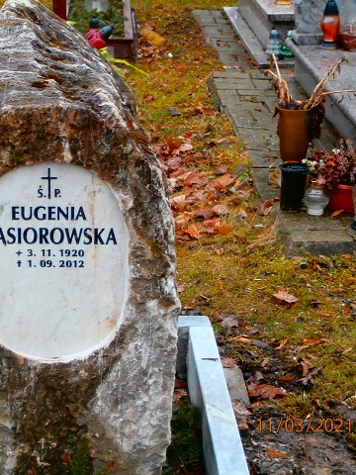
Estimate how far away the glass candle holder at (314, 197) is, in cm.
351.5
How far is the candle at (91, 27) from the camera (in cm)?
665.0
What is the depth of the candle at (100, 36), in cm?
615.0
